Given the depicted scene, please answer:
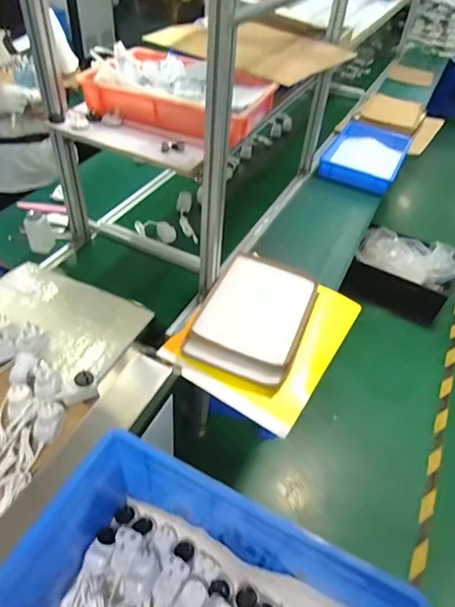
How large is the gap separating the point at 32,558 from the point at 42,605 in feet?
0.60

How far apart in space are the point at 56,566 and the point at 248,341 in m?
0.59

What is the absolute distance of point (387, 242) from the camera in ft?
7.24

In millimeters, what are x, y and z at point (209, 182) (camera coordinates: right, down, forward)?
(-38, -262, 931)

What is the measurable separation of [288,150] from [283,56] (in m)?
0.64

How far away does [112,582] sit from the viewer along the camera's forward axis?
776 mm

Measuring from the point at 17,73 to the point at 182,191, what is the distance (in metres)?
0.59

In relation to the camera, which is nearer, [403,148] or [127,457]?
[127,457]

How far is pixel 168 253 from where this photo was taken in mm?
1260

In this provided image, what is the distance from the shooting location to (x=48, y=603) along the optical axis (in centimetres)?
76.5

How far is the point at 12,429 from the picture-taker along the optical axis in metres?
0.80

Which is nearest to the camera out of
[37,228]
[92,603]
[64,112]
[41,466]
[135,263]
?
[92,603]

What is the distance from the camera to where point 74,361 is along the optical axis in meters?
0.95

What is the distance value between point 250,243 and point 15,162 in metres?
0.83

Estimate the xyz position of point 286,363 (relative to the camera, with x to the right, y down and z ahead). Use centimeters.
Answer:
(13.8, 14.1, 99.8)

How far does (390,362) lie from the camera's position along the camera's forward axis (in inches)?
79.30

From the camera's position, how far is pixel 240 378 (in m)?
0.98

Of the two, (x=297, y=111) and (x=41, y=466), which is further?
(x=297, y=111)

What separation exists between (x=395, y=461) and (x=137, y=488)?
136.4 cm

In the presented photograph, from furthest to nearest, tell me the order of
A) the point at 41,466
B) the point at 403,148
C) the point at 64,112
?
the point at 403,148 > the point at 64,112 > the point at 41,466

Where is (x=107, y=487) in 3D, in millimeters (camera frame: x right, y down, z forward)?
(-241, 367, 854)

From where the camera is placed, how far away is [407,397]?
77.39 inches

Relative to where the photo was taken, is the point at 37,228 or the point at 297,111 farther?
the point at 297,111
